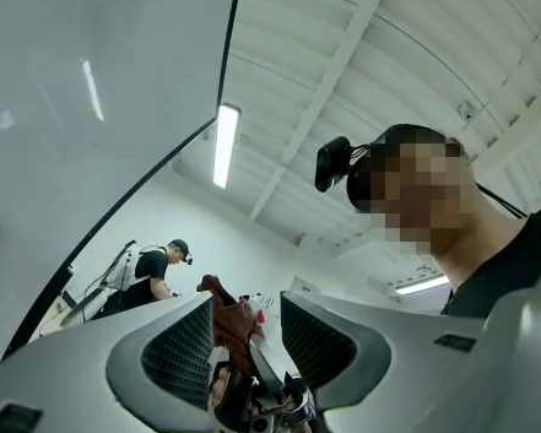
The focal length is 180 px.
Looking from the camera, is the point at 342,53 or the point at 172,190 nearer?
the point at 342,53

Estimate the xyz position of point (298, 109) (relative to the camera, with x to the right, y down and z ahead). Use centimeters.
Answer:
(28.0, -97.8, 154.1)

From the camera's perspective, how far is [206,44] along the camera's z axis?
11.81 inches

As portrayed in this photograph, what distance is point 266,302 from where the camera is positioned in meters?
2.23

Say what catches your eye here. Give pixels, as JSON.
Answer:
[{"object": "board", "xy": [44, 95]}]

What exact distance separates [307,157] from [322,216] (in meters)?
1.00

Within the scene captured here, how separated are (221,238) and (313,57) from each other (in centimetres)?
248.2

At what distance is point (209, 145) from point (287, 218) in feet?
5.49

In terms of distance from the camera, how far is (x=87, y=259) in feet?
5.79

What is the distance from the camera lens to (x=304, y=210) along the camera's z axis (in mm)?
2686

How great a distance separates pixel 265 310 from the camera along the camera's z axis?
78.78 inches

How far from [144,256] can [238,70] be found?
190.0 cm

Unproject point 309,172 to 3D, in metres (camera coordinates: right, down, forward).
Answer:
(0.462, -0.508, 2.102)

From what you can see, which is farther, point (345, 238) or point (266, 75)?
point (345, 238)

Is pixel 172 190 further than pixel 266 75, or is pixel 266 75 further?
pixel 172 190

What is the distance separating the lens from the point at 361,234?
2610 mm

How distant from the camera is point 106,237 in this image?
6.551ft

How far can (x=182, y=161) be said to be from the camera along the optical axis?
2.90m
